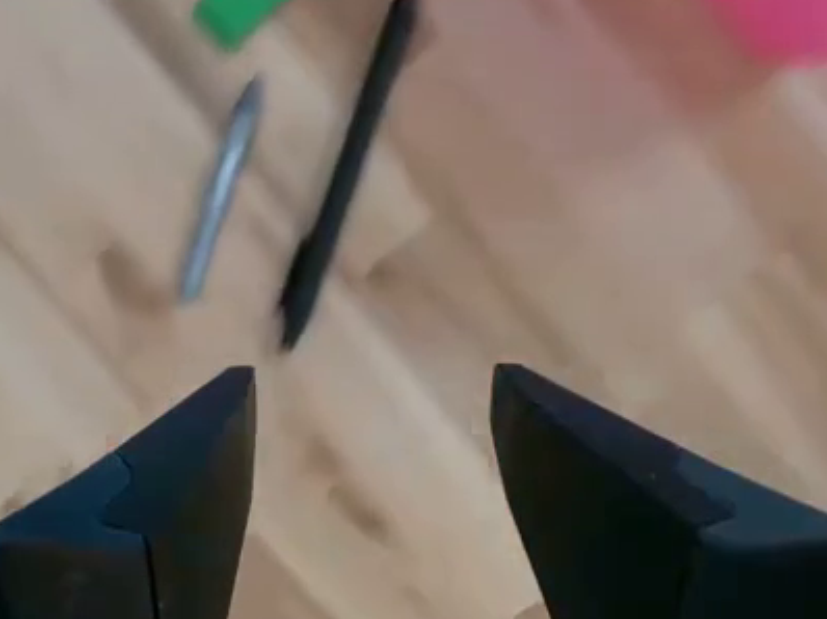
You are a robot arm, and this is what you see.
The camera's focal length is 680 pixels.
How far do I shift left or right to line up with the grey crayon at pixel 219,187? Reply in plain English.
Approximately 49 mm to the left.

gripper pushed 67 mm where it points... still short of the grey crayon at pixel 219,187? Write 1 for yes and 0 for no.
1

